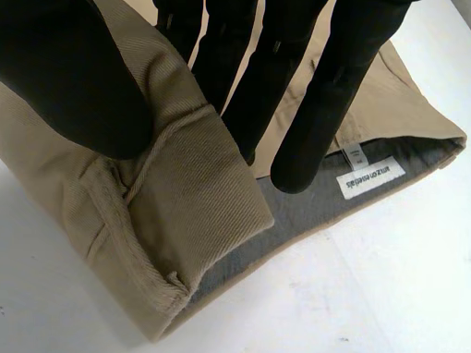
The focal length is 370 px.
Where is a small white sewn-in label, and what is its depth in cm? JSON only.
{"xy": [368, 177], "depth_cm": 26.6}
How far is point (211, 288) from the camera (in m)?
0.176
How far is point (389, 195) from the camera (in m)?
0.278
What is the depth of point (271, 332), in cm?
18.6
